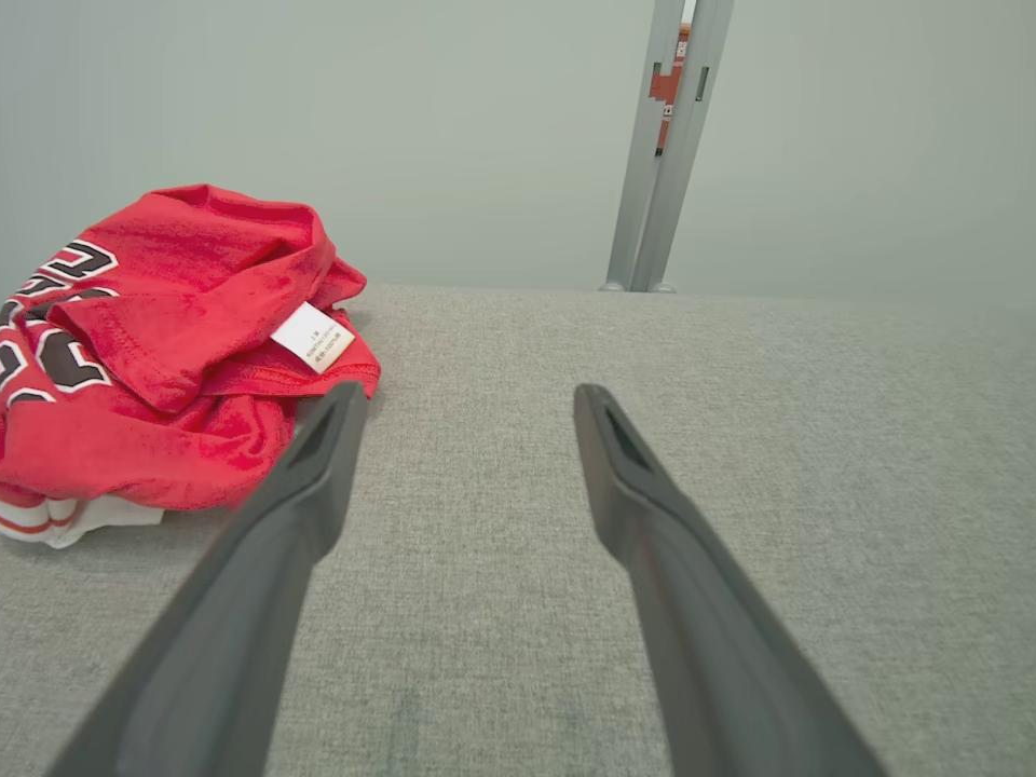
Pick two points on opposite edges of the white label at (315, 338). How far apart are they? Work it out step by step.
Real size ≈ 3.1 cm
Endpoints: (288, 318), (339, 356)
Size in the image = √((339 − 288)² + (356 − 318)²) = 64 px
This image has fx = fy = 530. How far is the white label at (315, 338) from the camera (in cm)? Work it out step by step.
Distance = focal length × real size ÷ size in the image = 530 × 3.1 ÷ 64 = 25.7 cm
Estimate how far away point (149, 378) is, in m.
0.225
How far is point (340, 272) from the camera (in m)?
0.323
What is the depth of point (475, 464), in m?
0.233
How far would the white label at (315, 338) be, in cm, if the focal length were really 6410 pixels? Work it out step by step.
Distance = focal length × real size ÷ size in the image = 6410 × 3.1 ÷ 64 = 310.5 cm
